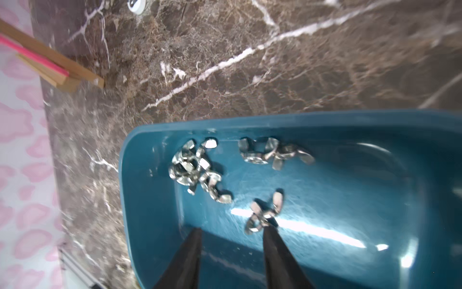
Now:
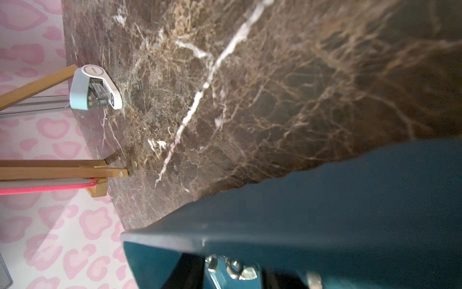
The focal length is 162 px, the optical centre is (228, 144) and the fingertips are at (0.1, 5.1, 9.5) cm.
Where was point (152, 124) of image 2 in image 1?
[177, 50]
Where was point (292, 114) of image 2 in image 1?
[316, 97]
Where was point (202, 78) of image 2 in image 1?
[261, 40]
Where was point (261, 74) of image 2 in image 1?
[309, 62]
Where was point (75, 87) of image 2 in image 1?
out of view
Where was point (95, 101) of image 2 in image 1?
out of view
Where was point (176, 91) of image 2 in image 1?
[226, 36]
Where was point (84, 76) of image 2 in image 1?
out of view
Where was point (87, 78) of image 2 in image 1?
out of view
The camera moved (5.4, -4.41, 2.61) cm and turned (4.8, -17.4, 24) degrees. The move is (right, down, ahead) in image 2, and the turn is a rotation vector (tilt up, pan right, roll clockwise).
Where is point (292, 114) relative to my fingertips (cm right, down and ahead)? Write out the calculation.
Match in image 1: (316, 97)
Lens distortion: small
Corrected for the turn = (316, 97) rotated by (-4.8, 17.4, -24) degrees = (356, 54)
Disparity in x = 356 - 292 = 64 px
Pixels from centre = 356 - 228 = 128 px
Depth = (focal length × move right - pixels from centre × move ahead) / disparity = (162 × 5.4 - 128 × 2.61) / 64 = (874.8 - 334.08) / 64 = 540.72 / 64 = 8.4 cm
Right of the camera = (x - centre x) × depth / focal length = (292 - 228) × 8.4 / 162 = 3.3 cm
Down from the camera = (y - centre y) × depth / focal length = (114 - 144) × 8.4 / 162 = -1.6 cm
From the fingertips = (right, down, depth) - fingertips = (3.3, -1.6, 8.4) - (0.1, 5.1, 9.5) = (3.2, -6.7, -1.1) cm
Between the fingers? no
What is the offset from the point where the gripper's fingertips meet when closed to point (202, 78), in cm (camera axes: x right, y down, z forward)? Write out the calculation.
Match in image 1: (261, 40)
Lens distortion: small
Corrected for the turn = (261, 40) rotated by (-4.8, 17.4, -24) degrees = (267, 37)
Disparity in x = 267 - 202 = 65 px
Pixels from centre = 267 - 228 = 39 px
Depth = (focal length × move right - pixels from centre × move ahead) / disparity = (162 × 5.4 - 39 × 2.61) / 65 = (874.8 - 101.79) / 65 = 773.01 / 65 = 11.9 cm
Right of the camera ≈ -1.9 cm
Down from the camera ≈ -4.6 cm
From the fingertips = (right, down, depth) - fingertips = (-1.9, -4.6, 11.9) - (0.1, 5.1, 9.5) = (-2.0, -9.7, 2.4) cm
Between the fingers? no
